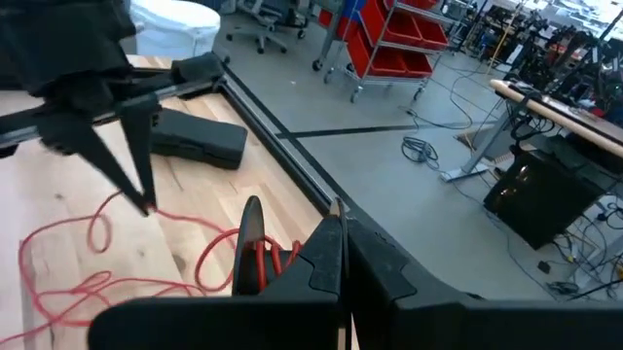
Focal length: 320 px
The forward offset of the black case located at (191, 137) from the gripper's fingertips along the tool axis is 38.7 centimetres.
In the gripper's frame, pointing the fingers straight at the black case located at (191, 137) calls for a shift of 20.2 centimetres to the left and 6.0 centimetres down.
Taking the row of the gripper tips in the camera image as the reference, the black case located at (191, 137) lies above it.
